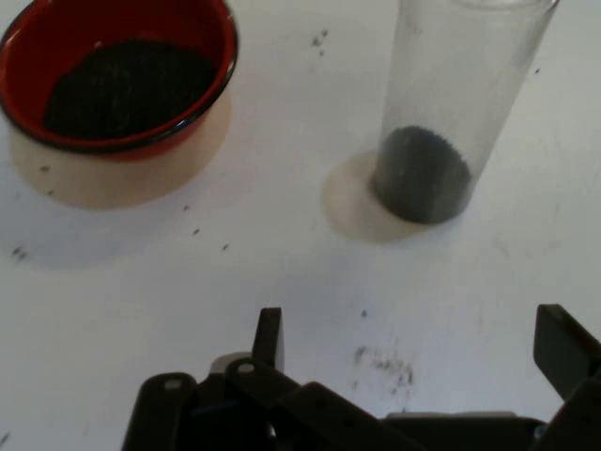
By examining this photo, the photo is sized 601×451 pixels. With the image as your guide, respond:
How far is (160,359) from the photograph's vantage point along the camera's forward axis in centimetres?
32.9

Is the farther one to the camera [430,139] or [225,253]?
[225,253]

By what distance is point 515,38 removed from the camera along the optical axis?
22.8 centimetres

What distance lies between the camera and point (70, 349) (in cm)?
33.4

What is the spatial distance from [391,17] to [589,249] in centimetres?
22.7

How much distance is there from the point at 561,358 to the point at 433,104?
0.149 metres

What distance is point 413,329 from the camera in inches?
13.02

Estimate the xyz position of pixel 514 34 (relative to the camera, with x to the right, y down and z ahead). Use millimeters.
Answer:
(84, -76, 226)

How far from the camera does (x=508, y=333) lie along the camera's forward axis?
0.328 meters

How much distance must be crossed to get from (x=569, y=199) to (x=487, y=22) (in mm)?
187

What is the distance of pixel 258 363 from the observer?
5.22 inches

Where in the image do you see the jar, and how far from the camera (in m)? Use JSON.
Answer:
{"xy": [442, 123], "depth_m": 0.280}

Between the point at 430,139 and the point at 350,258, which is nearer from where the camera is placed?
the point at 430,139

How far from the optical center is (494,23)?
220 mm

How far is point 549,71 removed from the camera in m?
0.414

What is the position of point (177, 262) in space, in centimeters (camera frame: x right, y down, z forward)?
(-7.7, 2.3, 35.8)

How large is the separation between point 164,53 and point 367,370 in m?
0.251

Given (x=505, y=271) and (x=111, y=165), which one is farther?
(x=111, y=165)

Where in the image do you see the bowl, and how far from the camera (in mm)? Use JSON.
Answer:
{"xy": [121, 80], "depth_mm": 379}
